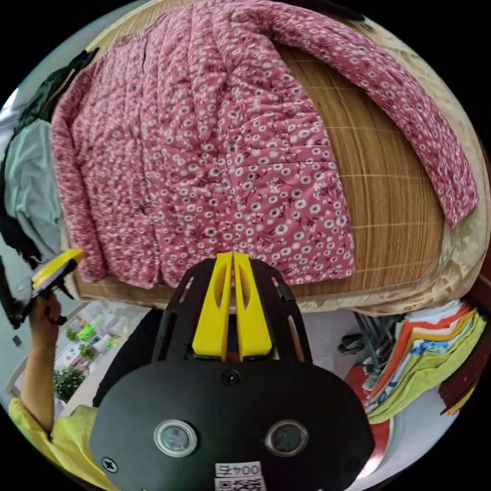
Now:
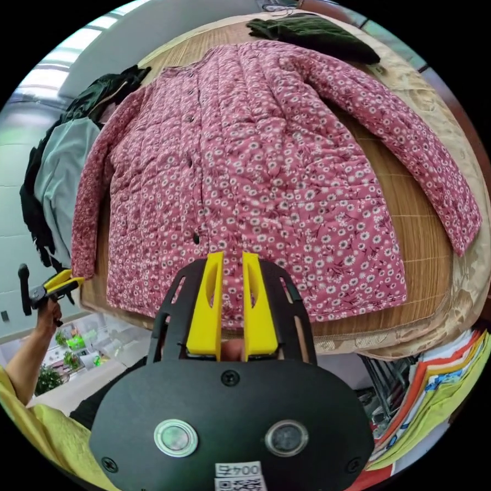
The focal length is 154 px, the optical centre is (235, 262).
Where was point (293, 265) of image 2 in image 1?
[223, 232]
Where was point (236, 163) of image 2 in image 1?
[167, 132]
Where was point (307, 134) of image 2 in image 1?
[246, 88]
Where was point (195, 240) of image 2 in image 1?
[143, 212]
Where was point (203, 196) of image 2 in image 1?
[144, 168]
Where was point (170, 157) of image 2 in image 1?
[115, 131]
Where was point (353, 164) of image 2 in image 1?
[298, 122]
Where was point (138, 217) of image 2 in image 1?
[97, 193]
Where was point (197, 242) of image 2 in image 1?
[144, 213]
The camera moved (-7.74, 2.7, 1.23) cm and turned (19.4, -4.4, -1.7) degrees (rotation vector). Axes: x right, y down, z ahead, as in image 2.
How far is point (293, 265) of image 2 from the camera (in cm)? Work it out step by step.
In image 1: (223, 232)
Lens distortion: small
Corrected for the turn = (223, 232) rotated by (-19.4, 4.4, 1.7) degrees = (235, 285)
Disparity in x = 235 − 293 = -58 px
Pixels from centre = 235 − 235 = 0 px
Depth = (focal length × move right − pixels from centre × move ahead) ÷ disparity = (154 × (-7.74) − 0 × 1.23) ÷ (-58) = (-1191.96 − 0) ÷ (-58) = -1191.96 ÷ (-58) = 20.6 cm
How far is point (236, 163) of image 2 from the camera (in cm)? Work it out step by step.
In image 1: (167, 132)
Lens distortion: too large to triangulate
Depth by eye ≈ 20.4 cm
